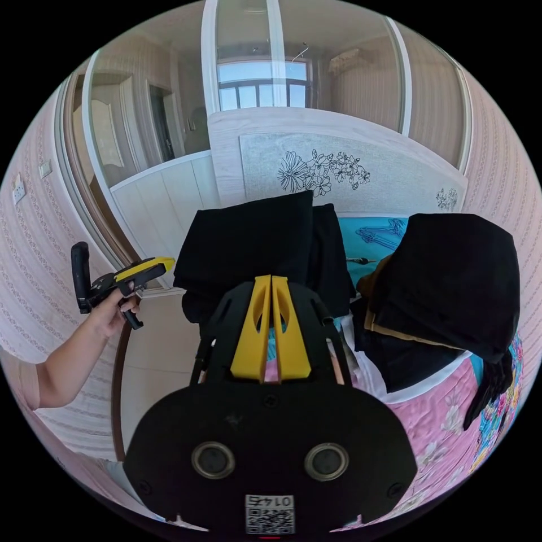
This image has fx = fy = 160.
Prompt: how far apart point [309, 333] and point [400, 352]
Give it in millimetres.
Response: Looks like 279 millimetres.

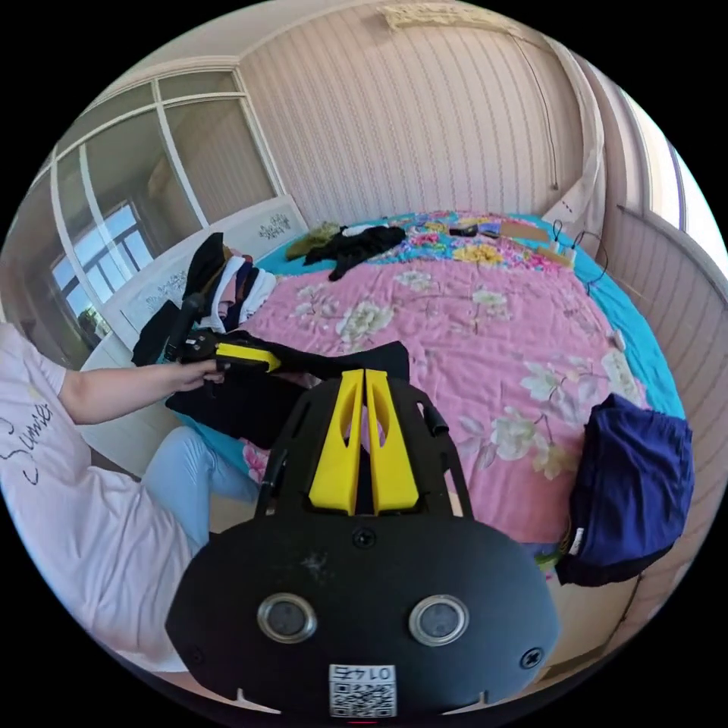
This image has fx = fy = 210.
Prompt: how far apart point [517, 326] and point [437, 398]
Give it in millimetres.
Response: Looks like 265 millimetres.

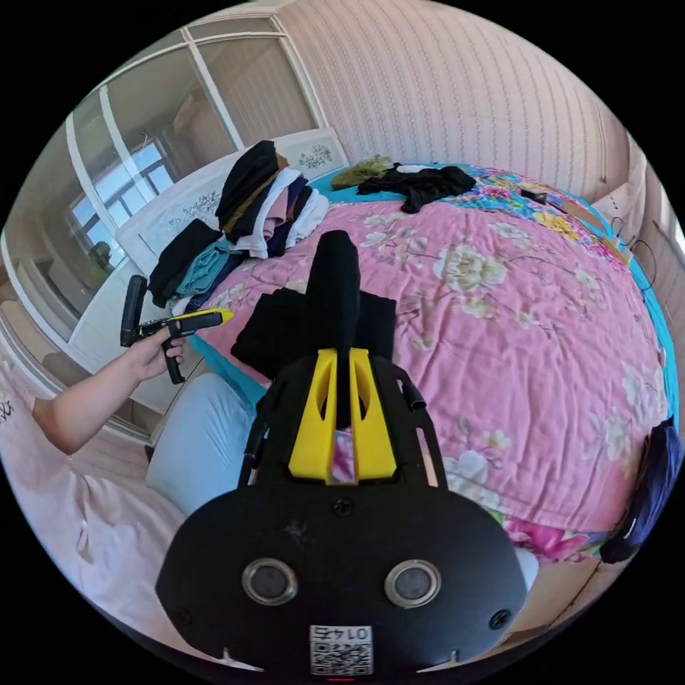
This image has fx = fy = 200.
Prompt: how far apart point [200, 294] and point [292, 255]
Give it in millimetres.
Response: Looks like 318 millimetres.

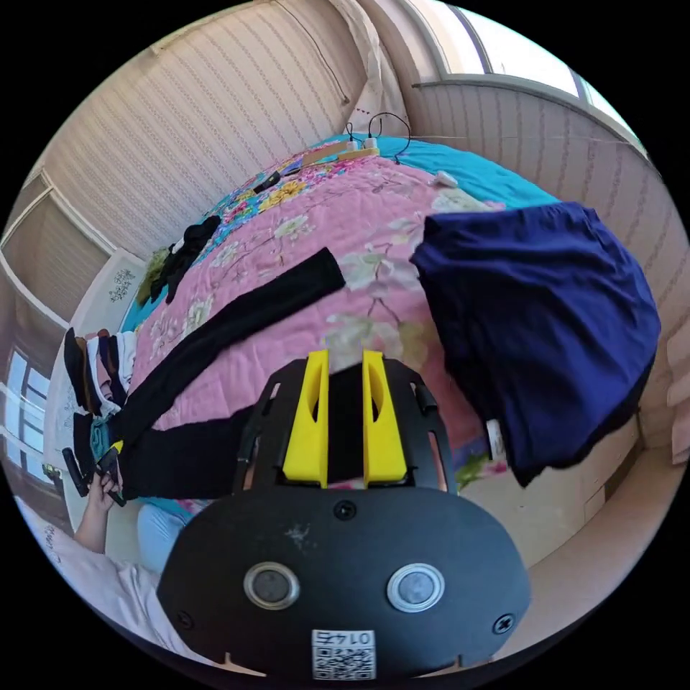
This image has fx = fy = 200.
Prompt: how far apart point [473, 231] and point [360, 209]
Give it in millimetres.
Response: Looks like 308 millimetres.

